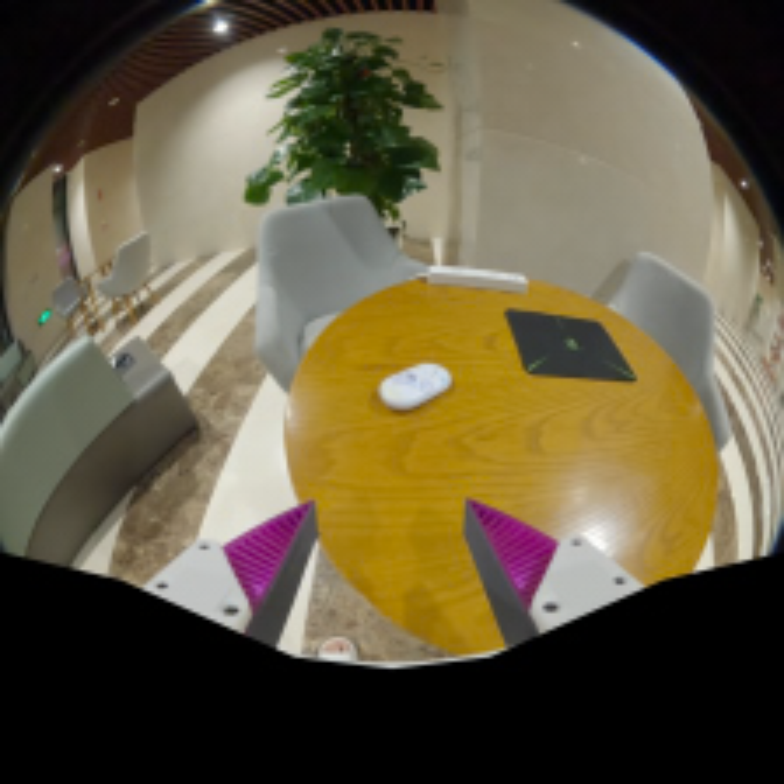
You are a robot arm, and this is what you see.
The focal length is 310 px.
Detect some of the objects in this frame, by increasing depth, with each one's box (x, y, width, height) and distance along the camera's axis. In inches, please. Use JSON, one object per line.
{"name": "white computer mouse", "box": [378, 364, 74, 46], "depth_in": 15.8}
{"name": "black mouse pad", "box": [504, 312, 133, 70], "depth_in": 19.7}
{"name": "white rectangular box", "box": [427, 266, 101, 28], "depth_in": 26.0}
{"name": "gray armchair", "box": [256, 196, 171, 192], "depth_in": 43.1}

